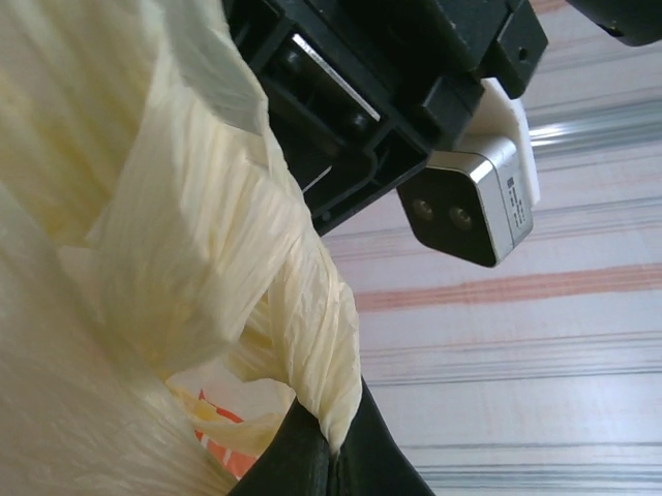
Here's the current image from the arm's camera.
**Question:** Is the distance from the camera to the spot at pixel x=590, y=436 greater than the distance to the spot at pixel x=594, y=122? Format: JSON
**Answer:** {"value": false}

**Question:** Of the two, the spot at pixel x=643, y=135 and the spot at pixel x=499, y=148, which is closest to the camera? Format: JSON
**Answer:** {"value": "spot at pixel x=499, y=148"}

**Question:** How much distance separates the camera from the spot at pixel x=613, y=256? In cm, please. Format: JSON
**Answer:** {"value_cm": 64.6}

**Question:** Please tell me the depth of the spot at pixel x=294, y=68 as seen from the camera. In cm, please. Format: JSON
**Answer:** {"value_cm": 8.6}

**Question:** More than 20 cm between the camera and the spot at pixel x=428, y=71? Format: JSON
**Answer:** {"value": false}

